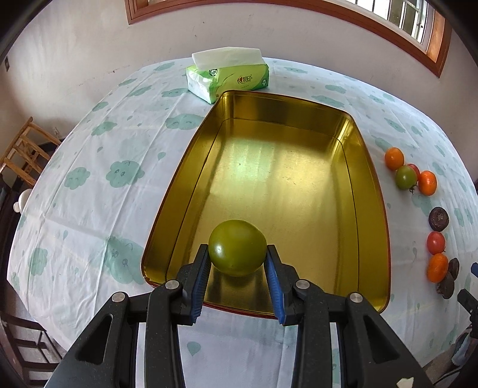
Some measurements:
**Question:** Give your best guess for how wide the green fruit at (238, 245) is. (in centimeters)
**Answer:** approx. 4 centimetres

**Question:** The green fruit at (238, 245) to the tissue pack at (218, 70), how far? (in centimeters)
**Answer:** approx. 28 centimetres

